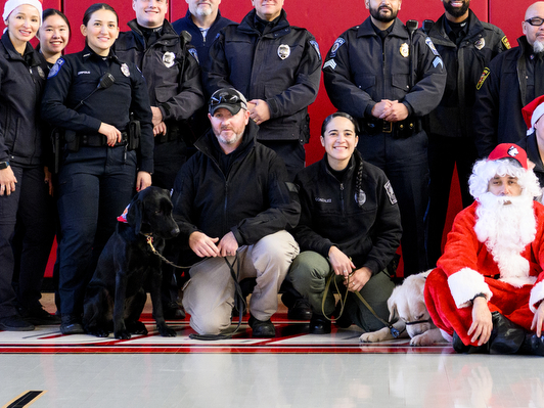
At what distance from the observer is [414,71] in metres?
5.80

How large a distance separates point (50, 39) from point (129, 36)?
0.44 m

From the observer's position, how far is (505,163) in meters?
4.80

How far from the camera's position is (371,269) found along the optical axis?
17.0 feet

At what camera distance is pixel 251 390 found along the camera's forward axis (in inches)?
156

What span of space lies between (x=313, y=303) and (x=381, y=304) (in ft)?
1.09

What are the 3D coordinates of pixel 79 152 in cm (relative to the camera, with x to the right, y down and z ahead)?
(-96, -26, 548)

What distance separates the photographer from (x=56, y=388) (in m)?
4.08

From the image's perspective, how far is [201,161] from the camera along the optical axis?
17.5 ft

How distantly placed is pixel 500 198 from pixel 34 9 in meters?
2.55

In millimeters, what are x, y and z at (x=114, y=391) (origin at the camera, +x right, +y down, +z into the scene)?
(-571, 685, 4001)

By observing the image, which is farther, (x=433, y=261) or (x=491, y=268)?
(x=433, y=261)

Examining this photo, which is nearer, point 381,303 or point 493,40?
point 381,303

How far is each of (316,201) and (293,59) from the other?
94cm

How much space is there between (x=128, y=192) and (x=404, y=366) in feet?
6.23

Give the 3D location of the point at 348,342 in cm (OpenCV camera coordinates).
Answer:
(36, 64, 493)

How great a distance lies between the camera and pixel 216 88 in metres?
5.80

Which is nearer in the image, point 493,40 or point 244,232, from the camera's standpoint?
point 244,232

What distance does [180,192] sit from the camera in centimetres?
531

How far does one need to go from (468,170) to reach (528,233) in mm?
1528

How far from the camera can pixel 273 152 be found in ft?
17.5
